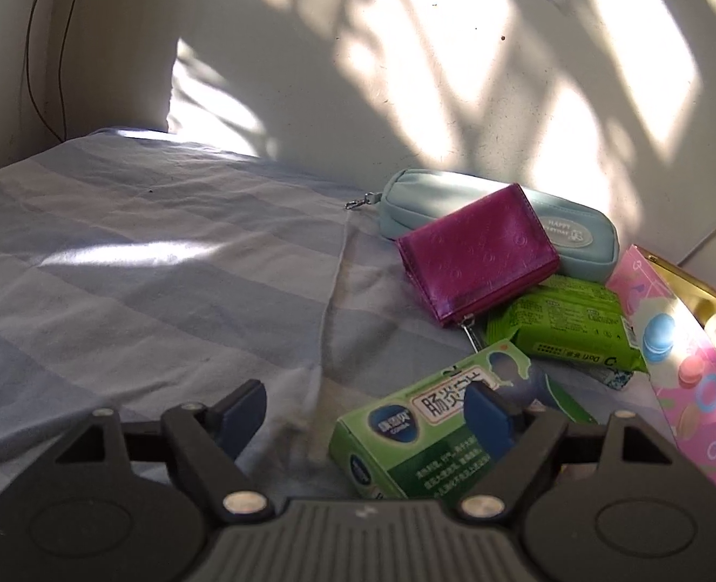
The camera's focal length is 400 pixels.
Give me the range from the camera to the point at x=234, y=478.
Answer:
0.069 m
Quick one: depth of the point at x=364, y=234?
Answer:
0.350 m
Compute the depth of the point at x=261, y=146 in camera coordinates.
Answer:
0.453 m
